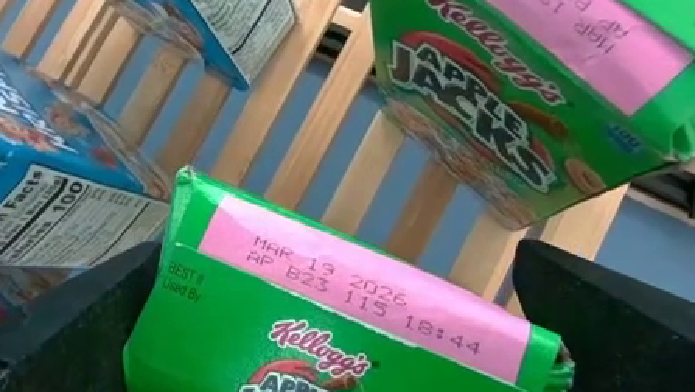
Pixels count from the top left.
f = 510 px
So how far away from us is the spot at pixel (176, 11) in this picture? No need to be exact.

Its depth is about 16cm.

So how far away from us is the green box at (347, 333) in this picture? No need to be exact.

Its depth is about 8cm.

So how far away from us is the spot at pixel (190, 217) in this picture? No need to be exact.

Its depth is about 9cm.

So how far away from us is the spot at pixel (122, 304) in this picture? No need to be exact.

Its depth is about 8cm.

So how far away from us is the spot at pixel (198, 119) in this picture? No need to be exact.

Its depth is about 22cm.

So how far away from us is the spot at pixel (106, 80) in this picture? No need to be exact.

Its depth is about 23cm.

